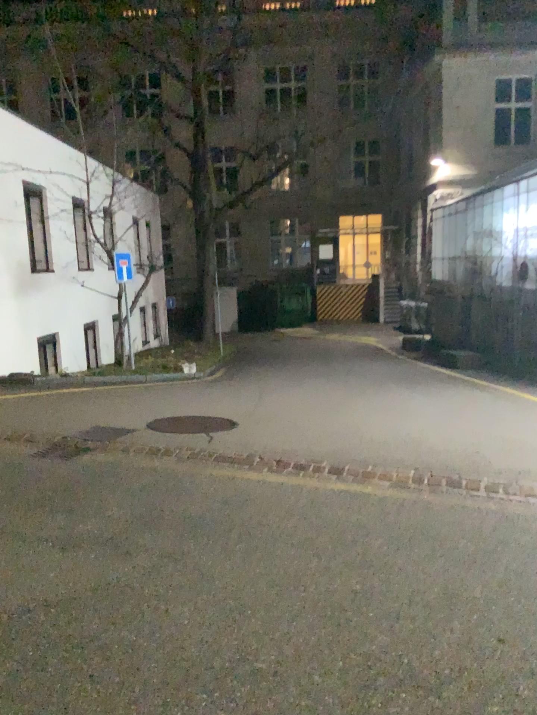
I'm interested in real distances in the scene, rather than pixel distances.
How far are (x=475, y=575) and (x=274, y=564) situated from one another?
108cm

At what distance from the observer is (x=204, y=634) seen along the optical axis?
2.65 meters

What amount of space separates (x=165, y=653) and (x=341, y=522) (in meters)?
1.63

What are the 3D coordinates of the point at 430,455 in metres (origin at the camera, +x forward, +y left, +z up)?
(4.99, -1.38, -0.89)

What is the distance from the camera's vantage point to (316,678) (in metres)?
2.39

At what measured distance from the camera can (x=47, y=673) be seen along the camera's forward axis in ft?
7.84

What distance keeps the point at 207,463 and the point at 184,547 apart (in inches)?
59.1

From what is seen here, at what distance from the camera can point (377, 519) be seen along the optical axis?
3.89m

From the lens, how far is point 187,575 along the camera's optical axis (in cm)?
316

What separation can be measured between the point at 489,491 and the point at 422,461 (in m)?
0.69

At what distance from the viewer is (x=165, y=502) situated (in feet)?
13.6

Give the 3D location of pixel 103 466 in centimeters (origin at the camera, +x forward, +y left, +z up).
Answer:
(486, 135, -96)

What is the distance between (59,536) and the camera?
3611mm

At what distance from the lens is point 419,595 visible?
2.98m

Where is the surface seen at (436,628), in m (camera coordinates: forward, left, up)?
(2.70, -0.77, -1.27)

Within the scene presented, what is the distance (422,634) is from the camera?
2.66 m
